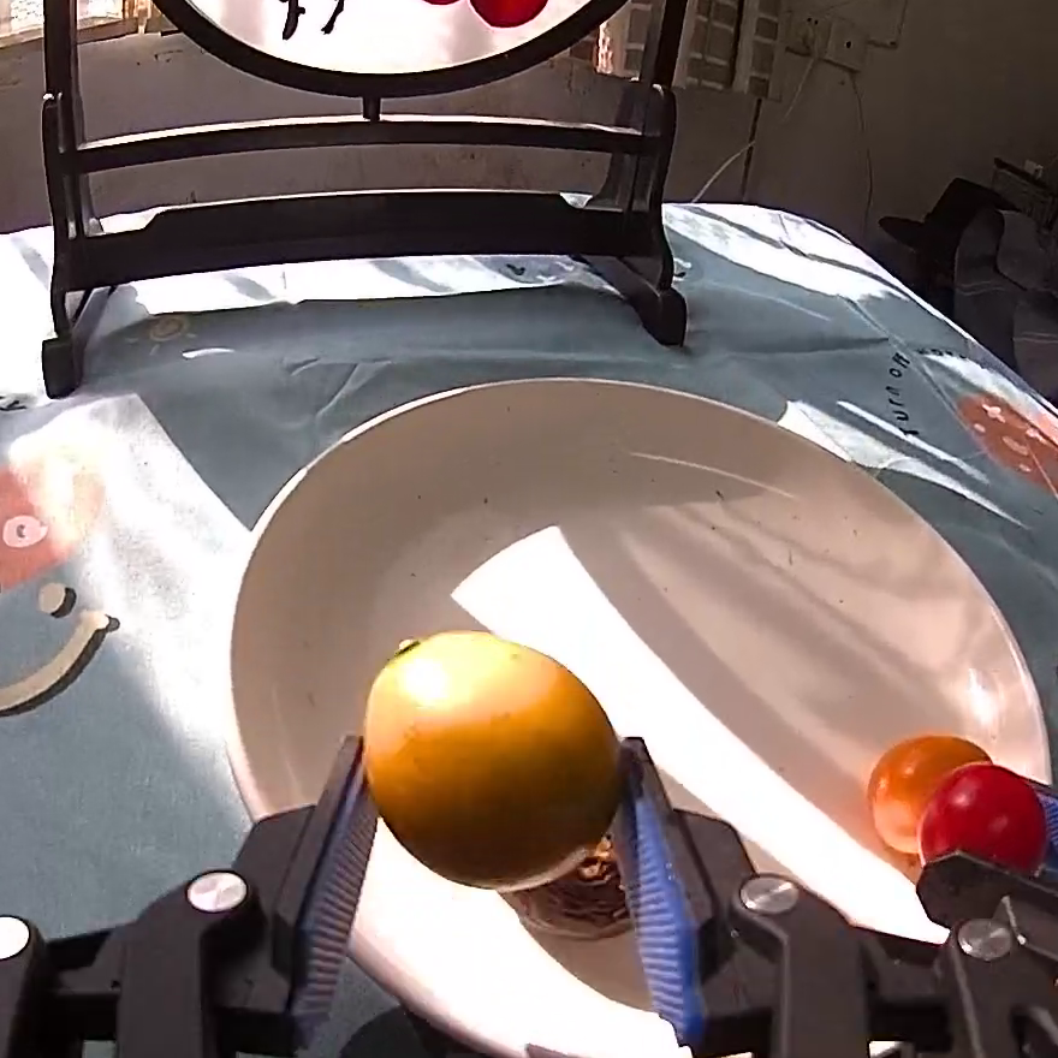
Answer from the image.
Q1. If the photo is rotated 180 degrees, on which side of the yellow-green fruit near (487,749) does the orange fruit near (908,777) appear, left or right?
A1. left

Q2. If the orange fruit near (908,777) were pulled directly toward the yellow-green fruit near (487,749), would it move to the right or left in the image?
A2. left

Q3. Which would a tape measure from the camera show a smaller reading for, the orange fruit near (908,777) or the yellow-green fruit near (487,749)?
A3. the yellow-green fruit

